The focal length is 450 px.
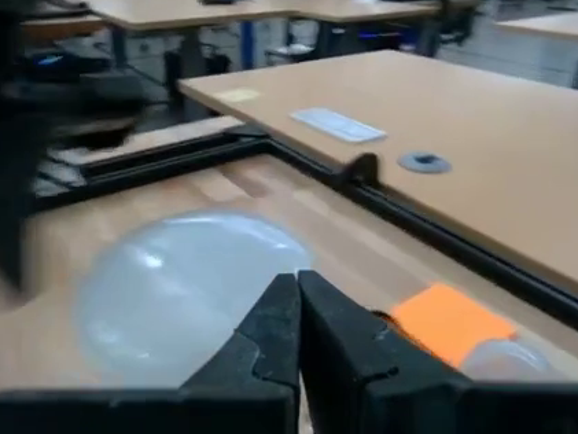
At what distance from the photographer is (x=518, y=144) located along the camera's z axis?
2.532 ft

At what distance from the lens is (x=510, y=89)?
1073 millimetres

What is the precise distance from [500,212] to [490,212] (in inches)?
0.47

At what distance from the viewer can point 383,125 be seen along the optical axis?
82.9 centimetres

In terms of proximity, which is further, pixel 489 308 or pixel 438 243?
pixel 438 243

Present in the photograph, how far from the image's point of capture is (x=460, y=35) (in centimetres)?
343.1

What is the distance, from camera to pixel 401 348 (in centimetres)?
7.0

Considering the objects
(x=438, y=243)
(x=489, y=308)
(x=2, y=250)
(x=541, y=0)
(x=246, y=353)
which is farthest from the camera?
(x=541, y=0)

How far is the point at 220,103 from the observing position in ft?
3.085

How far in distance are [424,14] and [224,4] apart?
4.527ft

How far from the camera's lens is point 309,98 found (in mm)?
977

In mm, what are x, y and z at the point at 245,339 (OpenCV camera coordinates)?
(-7, 20, 71)

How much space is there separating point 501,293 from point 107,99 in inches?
14.81

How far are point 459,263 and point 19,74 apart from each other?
413mm

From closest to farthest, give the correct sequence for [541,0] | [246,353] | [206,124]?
[246,353] → [206,124] → [541,0]

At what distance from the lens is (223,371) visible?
61 mm

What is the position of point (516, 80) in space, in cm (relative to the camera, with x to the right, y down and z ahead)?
(56.1, -33.8, 115.4)

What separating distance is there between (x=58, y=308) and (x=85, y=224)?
142 mm

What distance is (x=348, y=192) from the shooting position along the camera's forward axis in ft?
1.871

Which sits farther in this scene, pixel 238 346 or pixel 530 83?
pixel 530 83

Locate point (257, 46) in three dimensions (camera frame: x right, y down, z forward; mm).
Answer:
(-277, -1455, 3817)

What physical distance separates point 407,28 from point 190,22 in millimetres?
1983

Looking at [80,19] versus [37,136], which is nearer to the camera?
[37,136]
